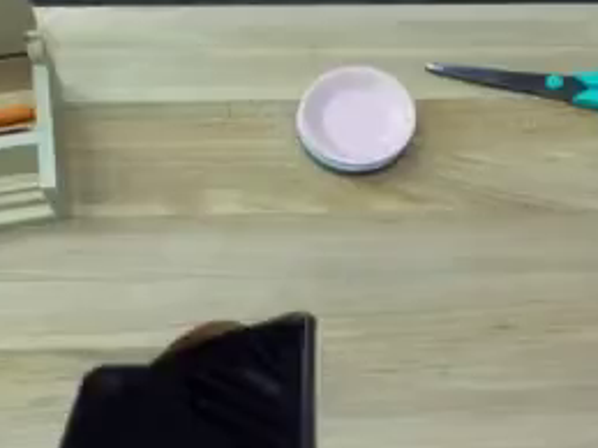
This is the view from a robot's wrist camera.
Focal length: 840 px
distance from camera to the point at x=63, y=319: 53 centimeters
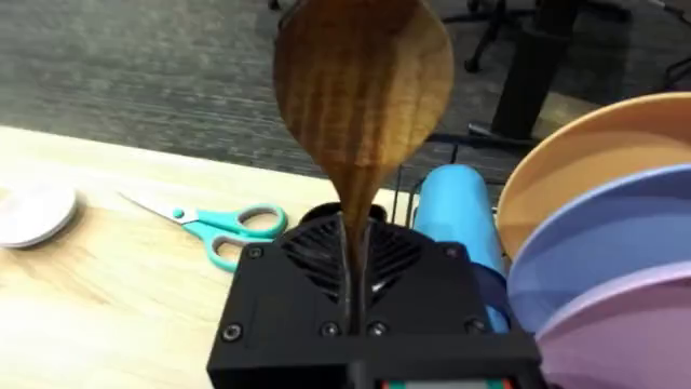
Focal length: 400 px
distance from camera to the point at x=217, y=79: 206 centimeters
